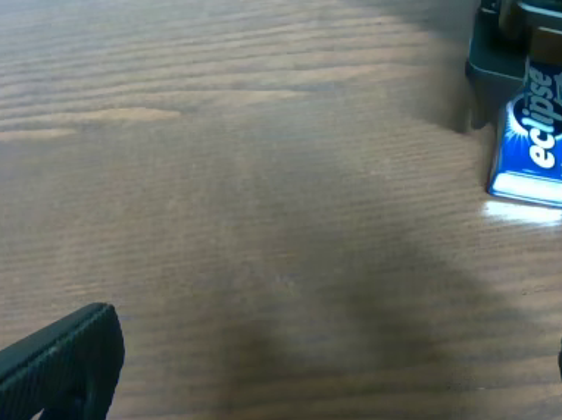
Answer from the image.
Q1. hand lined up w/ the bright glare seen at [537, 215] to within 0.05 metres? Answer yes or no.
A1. No.

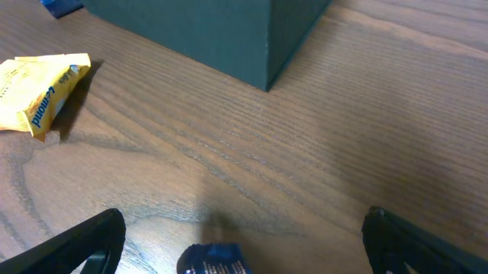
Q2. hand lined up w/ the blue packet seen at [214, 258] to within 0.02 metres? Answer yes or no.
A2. No.

